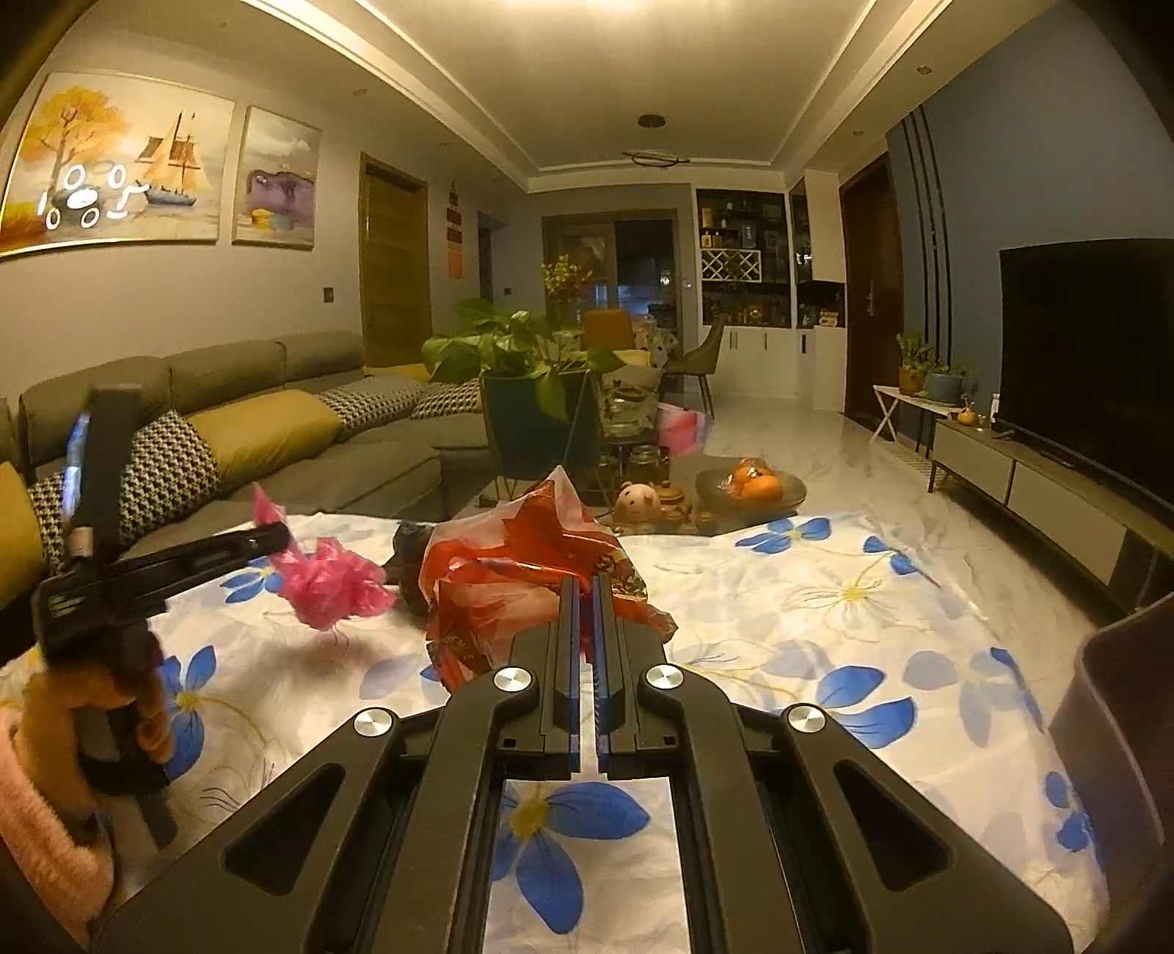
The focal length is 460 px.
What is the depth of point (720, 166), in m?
3.96
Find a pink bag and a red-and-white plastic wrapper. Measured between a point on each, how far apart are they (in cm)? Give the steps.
Pink bag: at (334, 584), depth ≈ 23.7 cm
Red-and-white plastic wrapper: at (514, 573), depth ≈ 13.9 cm
Offset in the image plane ≈ 13.2 cm
Depth offset = 23.7 - 13.9 = 9.8 cm
Distance = sqrt(offset in the image plane^2 + depth offset^2) = sqrt(13.2^2 + 9.8^2) = 16.4 cm
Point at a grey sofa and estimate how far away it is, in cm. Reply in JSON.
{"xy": [355, 470], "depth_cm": 131.2}
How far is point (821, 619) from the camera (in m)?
0.27
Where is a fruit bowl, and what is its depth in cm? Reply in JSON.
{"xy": [753, 485], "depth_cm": 80.8}
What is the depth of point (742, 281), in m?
4.43
